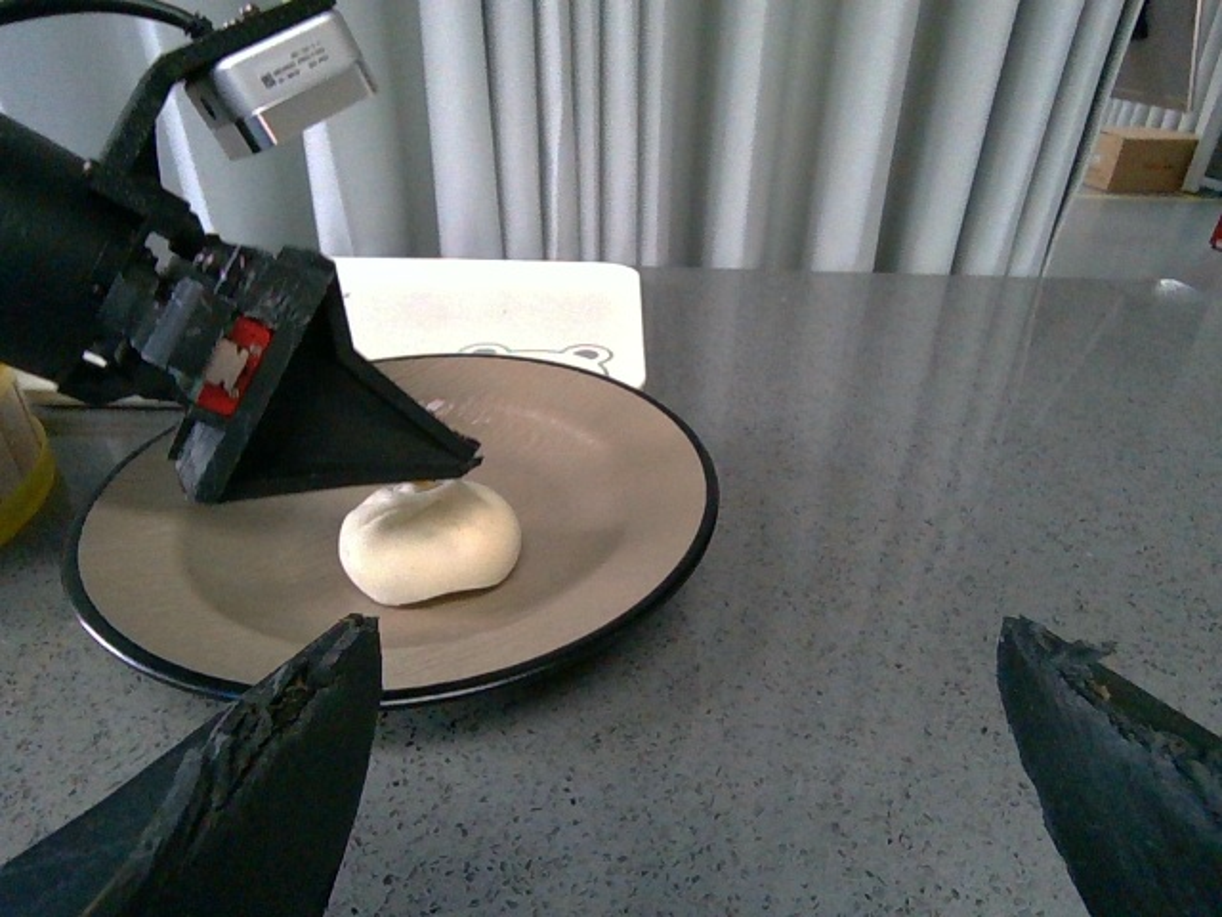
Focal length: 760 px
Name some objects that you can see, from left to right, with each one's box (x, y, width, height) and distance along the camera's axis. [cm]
- yellow wooden container: [0, 365, 55, 179], 34.6 cm
- beige round plate: [65, 355, 653, 350], 30.7 cm

